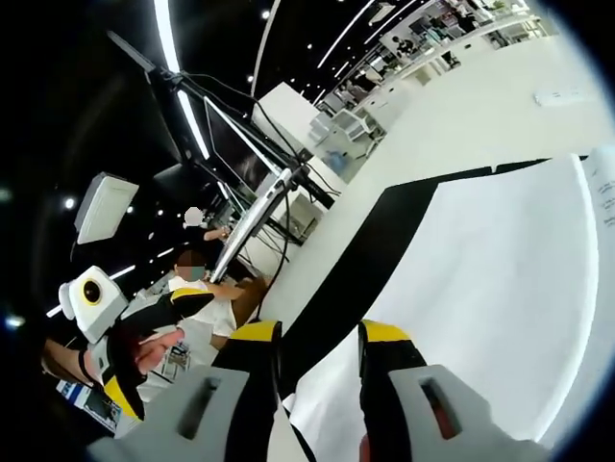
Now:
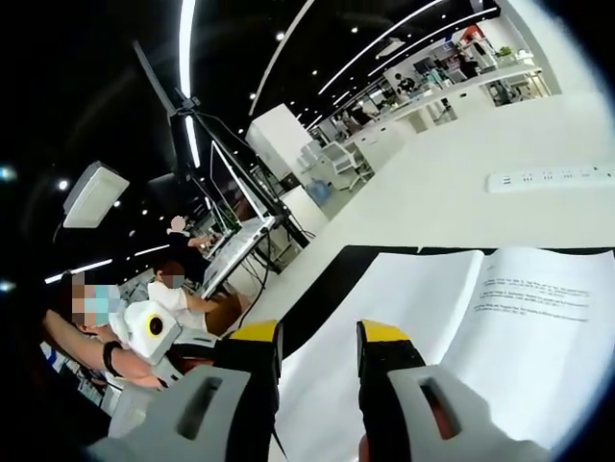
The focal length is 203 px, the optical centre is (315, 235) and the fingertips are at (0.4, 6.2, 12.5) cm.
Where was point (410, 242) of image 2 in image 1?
[475, 164]
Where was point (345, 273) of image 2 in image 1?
[397, 216]
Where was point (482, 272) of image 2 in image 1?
[589, 179]
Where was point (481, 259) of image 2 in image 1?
[581, 164]
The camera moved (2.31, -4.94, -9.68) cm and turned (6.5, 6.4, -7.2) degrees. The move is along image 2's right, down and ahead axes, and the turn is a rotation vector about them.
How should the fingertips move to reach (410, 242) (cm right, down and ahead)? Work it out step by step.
In image 1: (475, 164)
Lens distortion: too large to triangulate
Estimated depth ≈ 29.3 cm
Right of the camera ≈ 14.8 cm
Down from the camera ≈ 1.1 cm
Offset = (right, down, depth) - fingertips = (14.8, 1.1, 29.3) - (0.4, 6.2, 12.5) = (14.4, -5.1, 16.8) cm
Between the fingers? no
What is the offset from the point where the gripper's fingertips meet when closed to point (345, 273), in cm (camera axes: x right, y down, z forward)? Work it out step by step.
In image 1: (397, 216)
Lens distortion: too large to triangulate
Estimated depth ≈ 34.5 cm
Right of the camera ≈ 5.2 cm
Down from the camera ≈ 6.7 cm
Offset = (right, down, depth) - fingertips = (5.2, 6.7, 34.5) - (0.4, 6.2, 12.5) = (4.8, 0.5, 22.0) cm
Between the fingers? no
